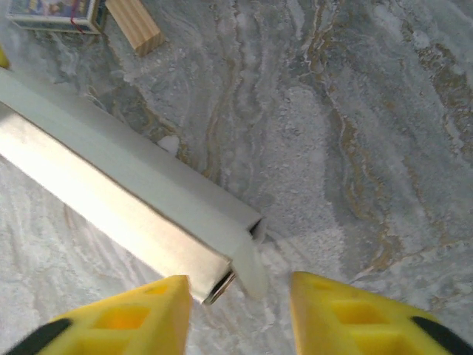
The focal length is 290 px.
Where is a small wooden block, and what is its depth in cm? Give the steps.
Location: (132, 26)
Opposite edges: (121, 30), (148, 13)
Span in the image = sqrt((148 - 121)^2 + (30 - 13)^2) = 32 px
Real span ≈ 2.9 cm
Distance = focal length * real span / span in the image = 290 * 2.9 / 32 = 26.3 cm
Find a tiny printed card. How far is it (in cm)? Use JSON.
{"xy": [52, 15], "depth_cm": 26.7}
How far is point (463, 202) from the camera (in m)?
0.224
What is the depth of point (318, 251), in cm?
23.1
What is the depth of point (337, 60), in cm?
25.1
